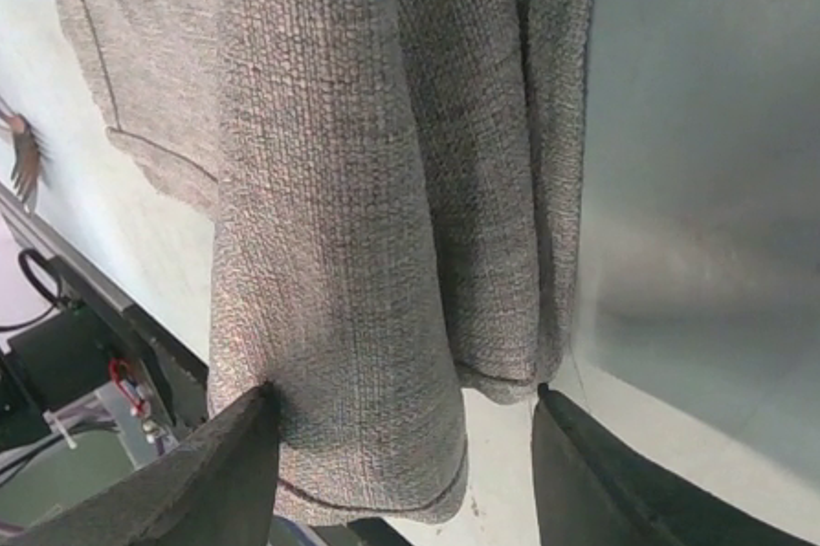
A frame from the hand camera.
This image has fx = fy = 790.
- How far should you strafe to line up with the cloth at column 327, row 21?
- 9 mm left.
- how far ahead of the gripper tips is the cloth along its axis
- 13 mm.
